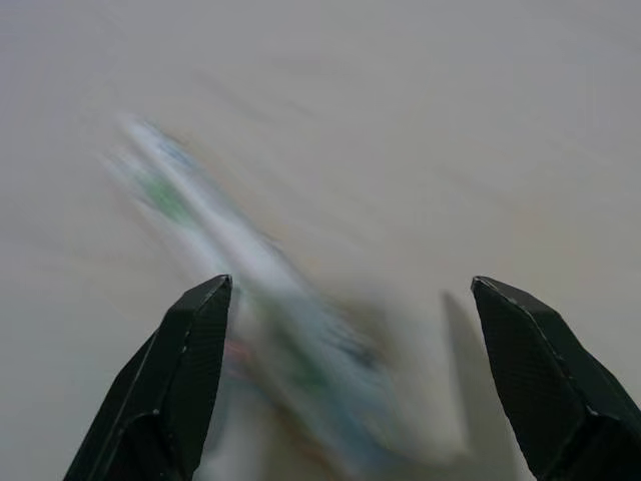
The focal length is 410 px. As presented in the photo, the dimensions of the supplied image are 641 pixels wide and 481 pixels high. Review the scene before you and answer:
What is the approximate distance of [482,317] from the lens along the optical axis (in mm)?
106

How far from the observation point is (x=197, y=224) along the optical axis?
144 millimetres

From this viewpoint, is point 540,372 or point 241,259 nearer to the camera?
point 540,372

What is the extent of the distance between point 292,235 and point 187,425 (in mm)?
79

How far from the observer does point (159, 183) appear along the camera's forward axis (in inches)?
6.02

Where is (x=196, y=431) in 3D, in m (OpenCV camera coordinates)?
(-0.024, 0.038, 0.078)

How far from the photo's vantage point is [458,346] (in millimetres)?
123

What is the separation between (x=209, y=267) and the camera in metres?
0.134

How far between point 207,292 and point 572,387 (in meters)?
0.075

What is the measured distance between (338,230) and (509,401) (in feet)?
0.247

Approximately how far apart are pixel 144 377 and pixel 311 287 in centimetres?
6.8

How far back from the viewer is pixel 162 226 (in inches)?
5.70

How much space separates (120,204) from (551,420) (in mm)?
146

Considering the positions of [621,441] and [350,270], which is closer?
[621,441]

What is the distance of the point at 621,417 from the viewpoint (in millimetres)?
63

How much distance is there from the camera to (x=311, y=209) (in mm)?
149

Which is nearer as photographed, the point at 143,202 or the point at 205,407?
the point at 205,407

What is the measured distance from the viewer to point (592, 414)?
6.4cm

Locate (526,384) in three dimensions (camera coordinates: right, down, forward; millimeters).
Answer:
(41, 29, 81)

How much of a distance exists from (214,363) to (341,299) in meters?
0.049

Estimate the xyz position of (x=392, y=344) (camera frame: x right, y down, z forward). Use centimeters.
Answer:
(2.1, 3.2, 12.2)
